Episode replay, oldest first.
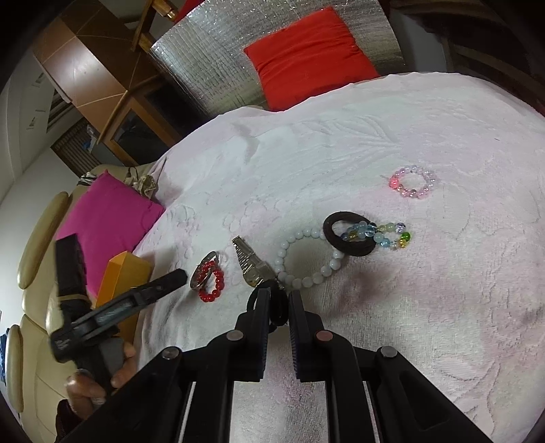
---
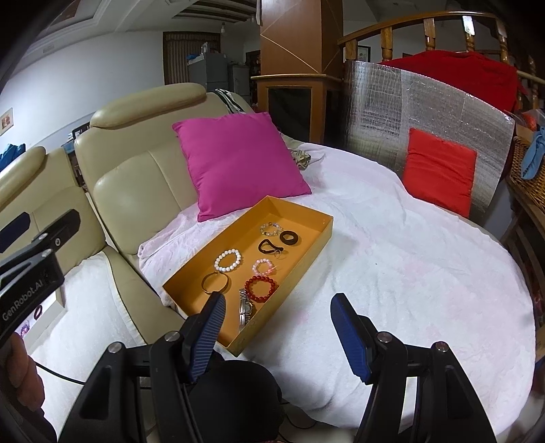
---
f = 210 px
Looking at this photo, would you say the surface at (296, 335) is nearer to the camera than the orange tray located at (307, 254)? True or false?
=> true
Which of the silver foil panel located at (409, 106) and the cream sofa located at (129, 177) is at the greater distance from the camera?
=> It's the silver foil panel.
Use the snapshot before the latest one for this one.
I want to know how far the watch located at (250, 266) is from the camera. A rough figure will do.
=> I'd say 23 cm.
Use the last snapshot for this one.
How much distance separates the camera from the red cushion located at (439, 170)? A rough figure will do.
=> Around 74 cm.
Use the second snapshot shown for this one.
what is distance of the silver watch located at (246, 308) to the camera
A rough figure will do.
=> About 38 cm from the camera.
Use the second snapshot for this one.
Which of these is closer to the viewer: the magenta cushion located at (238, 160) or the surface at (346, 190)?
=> Looks like the magenta cushion located at (238, 160).
